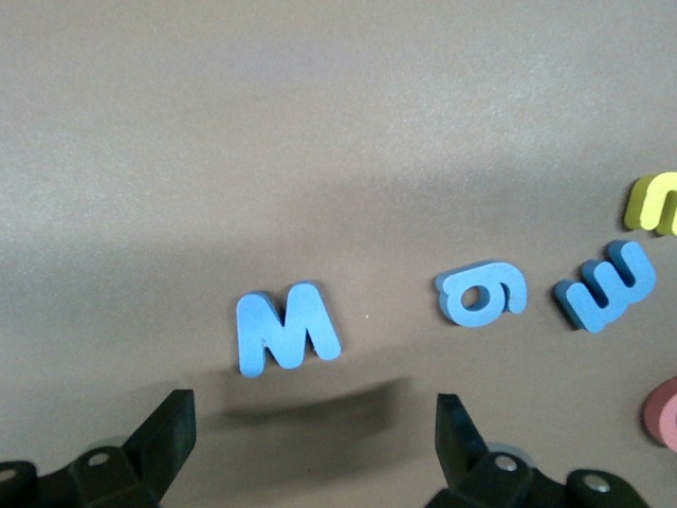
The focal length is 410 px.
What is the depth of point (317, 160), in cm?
15.3
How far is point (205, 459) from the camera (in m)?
0.163
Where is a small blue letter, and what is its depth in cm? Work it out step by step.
Location: (499, 280)
Edge pixels: (440, 306), (525, 280)
Size in the image = √((525 - 440)² + (306 - 280)²) = 89 px
True size ≈ 3.5 cm
Distance = focal length × true size / size in the image = 410 × 3.5 / 89 = 16.1 cm
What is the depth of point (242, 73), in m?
0.146
